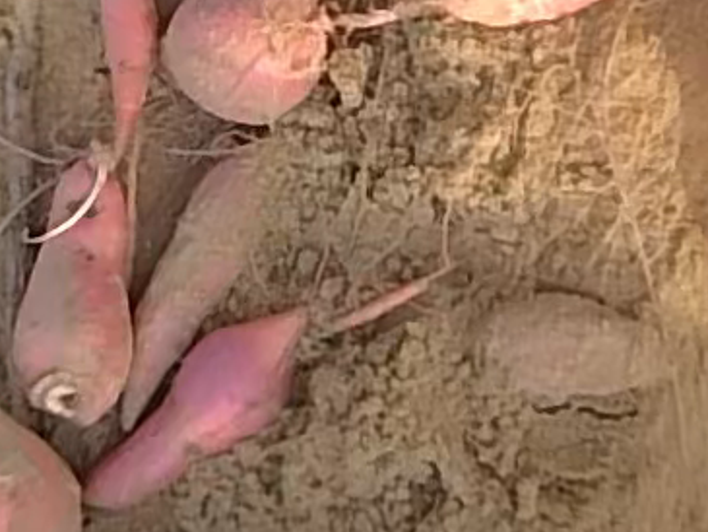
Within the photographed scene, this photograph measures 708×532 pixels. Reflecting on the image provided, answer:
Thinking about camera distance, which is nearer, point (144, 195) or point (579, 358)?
point (579, 358)

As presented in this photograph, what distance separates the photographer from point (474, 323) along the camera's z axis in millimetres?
438

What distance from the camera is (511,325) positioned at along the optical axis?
0.427 meters

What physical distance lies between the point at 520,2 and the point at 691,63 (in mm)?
81

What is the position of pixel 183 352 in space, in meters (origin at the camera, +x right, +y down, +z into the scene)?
(-0.072, 0.036, 0.460)

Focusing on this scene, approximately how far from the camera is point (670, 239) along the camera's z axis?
1.534 ft

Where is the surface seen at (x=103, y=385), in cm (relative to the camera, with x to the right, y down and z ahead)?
(-9.9, 4.7, 43.1)

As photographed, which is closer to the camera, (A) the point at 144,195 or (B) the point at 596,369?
(B) the point at 596,369

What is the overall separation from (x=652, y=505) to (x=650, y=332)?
2.73 inches

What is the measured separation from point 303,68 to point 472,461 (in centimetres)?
17.7

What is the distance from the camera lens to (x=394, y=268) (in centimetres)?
45.9

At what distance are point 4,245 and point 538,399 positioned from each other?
23.6 centimetres

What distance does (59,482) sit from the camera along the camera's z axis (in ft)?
1.371

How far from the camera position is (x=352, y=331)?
44.8cm

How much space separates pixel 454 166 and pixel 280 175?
0.078 metres

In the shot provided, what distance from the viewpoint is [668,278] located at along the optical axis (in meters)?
0.460

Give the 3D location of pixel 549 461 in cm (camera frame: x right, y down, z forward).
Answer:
(7.9, 7.8, 44.5)

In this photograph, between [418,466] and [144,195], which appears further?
[144,195]

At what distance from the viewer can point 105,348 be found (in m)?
0.433

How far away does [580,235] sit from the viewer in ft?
1.495

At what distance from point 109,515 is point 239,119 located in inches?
6.93
